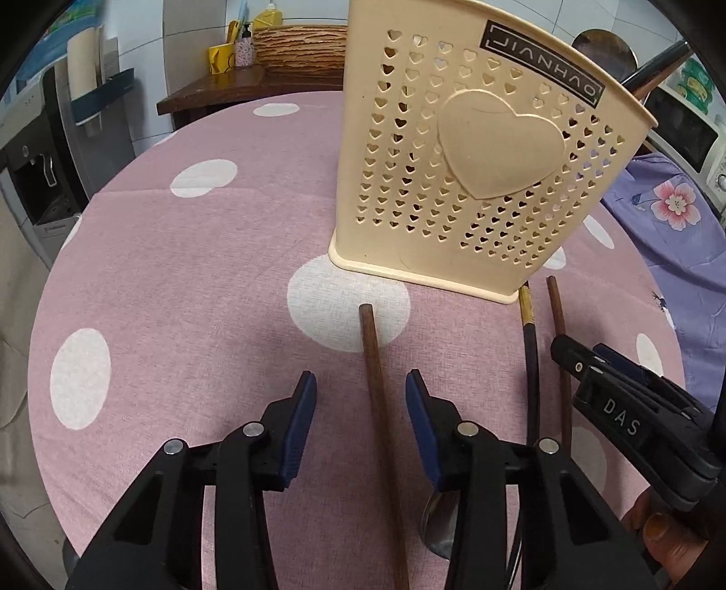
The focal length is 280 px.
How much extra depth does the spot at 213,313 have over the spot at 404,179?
Around 24 mm
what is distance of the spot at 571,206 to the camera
Around 102 mm
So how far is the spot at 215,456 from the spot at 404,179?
Around 131 mm
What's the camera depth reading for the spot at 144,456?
Around 91 mm
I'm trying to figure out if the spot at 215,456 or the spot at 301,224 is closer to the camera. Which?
The spot at 215,456
